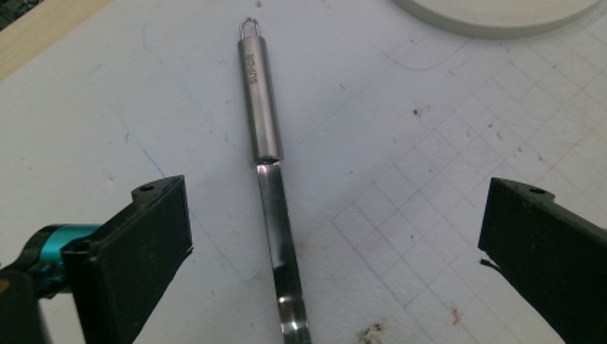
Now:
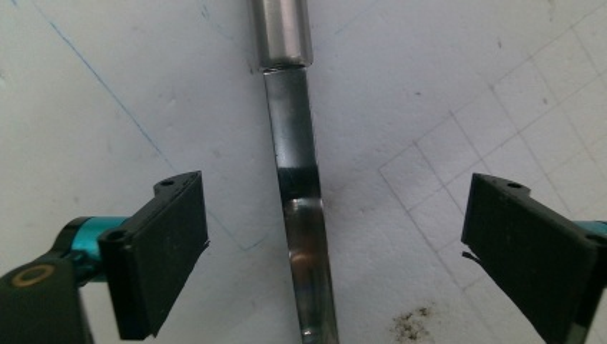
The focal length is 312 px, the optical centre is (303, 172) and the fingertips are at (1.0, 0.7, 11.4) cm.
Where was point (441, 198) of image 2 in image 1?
[376, 237]
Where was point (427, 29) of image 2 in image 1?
[350, 136]
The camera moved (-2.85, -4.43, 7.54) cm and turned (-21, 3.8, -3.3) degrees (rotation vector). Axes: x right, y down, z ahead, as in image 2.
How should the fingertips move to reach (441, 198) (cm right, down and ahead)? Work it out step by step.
Same point in image 1: (376, 237)
Lens distortion: small
Corrected for the turn = (376, 237) rotated by (21, -3.8, 3.3) degrees = (353, 125)
Shift in x = 353 - 441 = -88 px
Pixels from centre = 353 - 303 = 50 px
Depth = (focal length * move right - pixels from centre * move ahead) / shift = (312 * (-2.85) - 50 * 7.54) / (-88) = (-889.2 - 377) / (-88) = -1266.2 / (-88) = 14.4 cm
Right of the camera = (x - centre x) * depth / focal length = (441 - 303) * 14.4 / 312 = 6.4 cm
Down from the camera = (y - centre y) * depth / focal length = (198 - 172) * 14.4 / 312 = 1.2 cm
From the fingertips = (right, down, depth) - fingertips = (6.4, 1.2, 14.4) - (1.0, 0.7, 11.4) = (5.4, 0.5, 3.0) cm
Between the fingers? no
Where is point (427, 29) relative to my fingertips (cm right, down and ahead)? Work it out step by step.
Same point in image 1: (350, 136)
Lens distortion: small
Corrected for the turn = (350, 136) rotated by (21, -3.8, 3.3) degrees = (339, 13)
Shift in x = 339 - 427 = -88 px
Pixels from centre = 339 - 303 = 36 px
Depth = (focal length * move right - pixels from centre * move ahead) / shift = (312 * (-2.85) - 36 * 7.54) / (-88) = (-889.2 - 271.44) / (-88) = -1160.64 / (-88) = 13.2 cm
Right of the camera = (x - centre x) * depth / focal length = (427 - 303) * 13.2 / 312 = 5.2 cm
Down from the camera = (y - centre y) * depth / focal length = (29 - 172) * 13.2 / 312 = -6.0 cm
From the fingertips = (right, down, depth) - fingertips = (5.2, -6.0, 13.2) - (1.0, 0.7, 11.4) = (4.2, -6.7, 1.8) cm
Between the fingers? no
